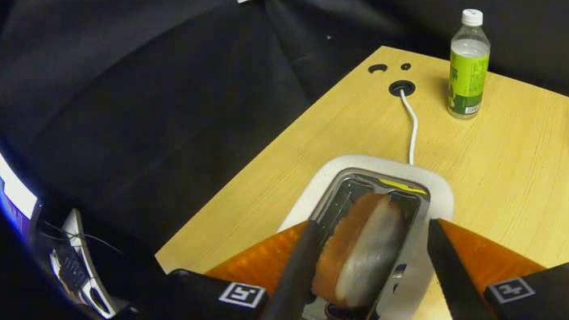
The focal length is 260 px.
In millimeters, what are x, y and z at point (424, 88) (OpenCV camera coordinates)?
(278, -165, 459)

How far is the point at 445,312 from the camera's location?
223mm

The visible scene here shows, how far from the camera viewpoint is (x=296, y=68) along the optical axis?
2.910 feet

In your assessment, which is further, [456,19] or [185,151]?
[185,151]

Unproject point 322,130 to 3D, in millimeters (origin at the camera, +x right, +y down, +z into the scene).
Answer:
(72, -62, 492)

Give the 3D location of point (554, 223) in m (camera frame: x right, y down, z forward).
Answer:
(0.338, 0.124, 0.205)

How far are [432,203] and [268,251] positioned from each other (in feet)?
0.391

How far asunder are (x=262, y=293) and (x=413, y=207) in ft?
0.440

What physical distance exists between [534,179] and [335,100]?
421 mm

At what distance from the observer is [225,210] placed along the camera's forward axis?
45.7cm

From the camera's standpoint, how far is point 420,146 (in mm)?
383

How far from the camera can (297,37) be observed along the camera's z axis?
0.784 m

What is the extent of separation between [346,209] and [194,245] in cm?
34.9

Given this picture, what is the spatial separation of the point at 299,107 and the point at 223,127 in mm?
310

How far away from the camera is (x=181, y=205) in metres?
0.863

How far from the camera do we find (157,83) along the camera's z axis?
66.1cm

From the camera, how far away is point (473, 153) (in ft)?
1.081

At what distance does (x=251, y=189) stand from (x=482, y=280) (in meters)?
0.415

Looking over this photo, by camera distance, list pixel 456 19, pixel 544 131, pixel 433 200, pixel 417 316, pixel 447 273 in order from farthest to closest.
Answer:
pixel 456 19 → pixel 544 131 → pixel 417 316 → pixel 433 200 → pixel 447 273

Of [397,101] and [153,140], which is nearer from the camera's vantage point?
[397,101]

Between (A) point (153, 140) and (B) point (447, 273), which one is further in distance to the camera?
(A) point (153, 140)

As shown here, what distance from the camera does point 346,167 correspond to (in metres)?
0.213

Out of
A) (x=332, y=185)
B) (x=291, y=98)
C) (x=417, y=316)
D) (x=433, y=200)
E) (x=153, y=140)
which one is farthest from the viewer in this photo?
(x=291, y=98)
